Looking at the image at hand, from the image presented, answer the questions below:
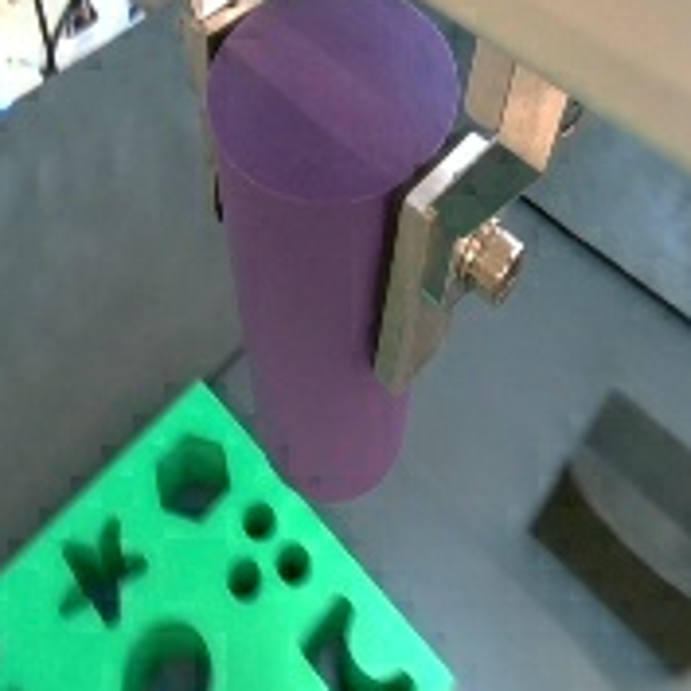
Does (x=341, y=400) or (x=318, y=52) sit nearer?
(x=318, y=52)

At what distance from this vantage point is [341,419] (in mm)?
154

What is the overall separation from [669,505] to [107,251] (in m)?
0.454

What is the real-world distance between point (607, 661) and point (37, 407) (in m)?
0.421

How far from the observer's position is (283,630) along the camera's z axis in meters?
0.366

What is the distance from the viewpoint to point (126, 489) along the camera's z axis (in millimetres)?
399

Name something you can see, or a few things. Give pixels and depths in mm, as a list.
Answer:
- green board [173, 653]: 382 mm

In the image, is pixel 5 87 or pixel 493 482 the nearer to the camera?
pixel 493 482

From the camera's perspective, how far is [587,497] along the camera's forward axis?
0.421 metres

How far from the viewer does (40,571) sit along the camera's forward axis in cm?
36.5

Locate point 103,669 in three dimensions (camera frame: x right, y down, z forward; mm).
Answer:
(-143, 144, 342)

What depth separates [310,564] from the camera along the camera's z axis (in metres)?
0.390

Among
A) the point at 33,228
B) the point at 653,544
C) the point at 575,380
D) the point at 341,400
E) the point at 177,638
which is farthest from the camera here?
the point at 575,380

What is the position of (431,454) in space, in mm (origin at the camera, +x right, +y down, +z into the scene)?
(68, 66, 499)

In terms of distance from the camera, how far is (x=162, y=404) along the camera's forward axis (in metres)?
0.482

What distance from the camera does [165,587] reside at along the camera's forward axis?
0.371 meters

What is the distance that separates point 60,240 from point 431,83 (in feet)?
1.236

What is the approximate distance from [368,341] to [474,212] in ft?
0.127
